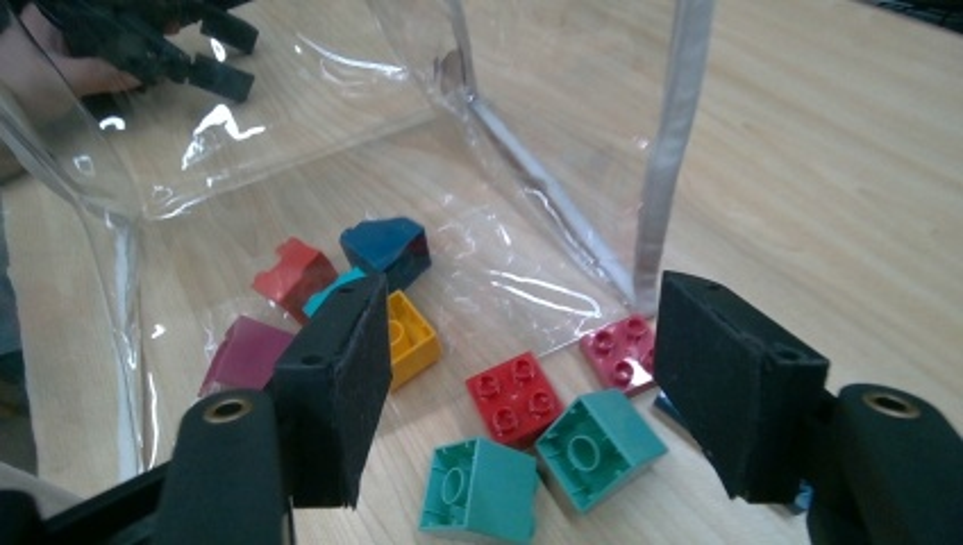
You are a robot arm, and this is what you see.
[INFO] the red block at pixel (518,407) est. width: 30 millimeters
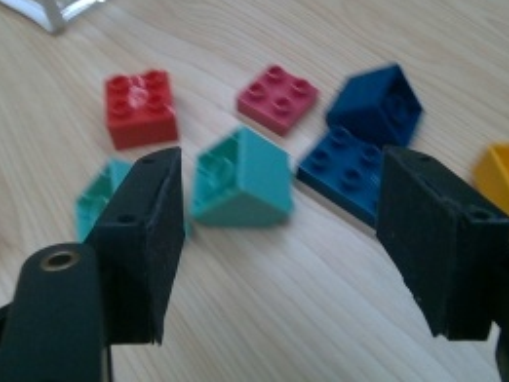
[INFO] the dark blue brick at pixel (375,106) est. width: 40 millimeters
